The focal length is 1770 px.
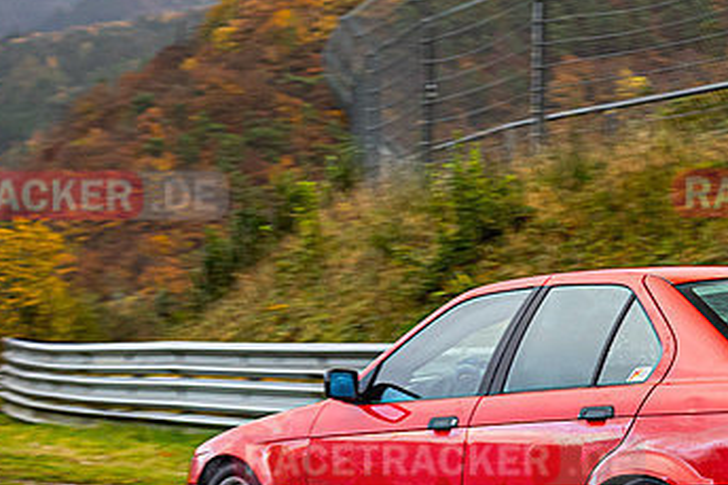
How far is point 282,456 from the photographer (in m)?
8.25

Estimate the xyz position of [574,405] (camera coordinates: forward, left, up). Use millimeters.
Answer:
(6856, -819, -634)

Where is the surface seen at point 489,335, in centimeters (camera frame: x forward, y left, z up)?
(769, -55, -41)

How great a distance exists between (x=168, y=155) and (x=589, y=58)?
46.4 meters

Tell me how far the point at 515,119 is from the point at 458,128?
803 millimetres

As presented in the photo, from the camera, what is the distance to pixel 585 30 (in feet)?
60.1

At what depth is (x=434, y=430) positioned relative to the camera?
7.44 meters

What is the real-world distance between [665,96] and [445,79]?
10.3 ft

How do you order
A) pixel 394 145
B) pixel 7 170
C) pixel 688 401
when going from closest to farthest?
pixel 688 401 → pixel 394 145 → pixel 7 170

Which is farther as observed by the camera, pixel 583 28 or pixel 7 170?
pixel 7 170

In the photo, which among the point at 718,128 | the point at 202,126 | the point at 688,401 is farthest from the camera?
the point at 202,126

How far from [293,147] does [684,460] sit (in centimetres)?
5141

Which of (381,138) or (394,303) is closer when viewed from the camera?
(394,303)

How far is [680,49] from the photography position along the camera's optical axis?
1777 centimetres

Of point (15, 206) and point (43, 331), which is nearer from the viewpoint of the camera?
point (43, 331)

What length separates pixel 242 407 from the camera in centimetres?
1639

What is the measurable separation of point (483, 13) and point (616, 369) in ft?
42.3

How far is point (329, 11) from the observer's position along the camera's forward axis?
49666mm

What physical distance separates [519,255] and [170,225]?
2006 inches

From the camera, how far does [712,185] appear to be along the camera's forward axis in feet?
55.9

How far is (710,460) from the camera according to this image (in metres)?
6.22

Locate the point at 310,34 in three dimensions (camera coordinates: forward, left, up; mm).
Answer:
(43360, 1312, 5067)

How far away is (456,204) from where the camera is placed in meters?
19.3
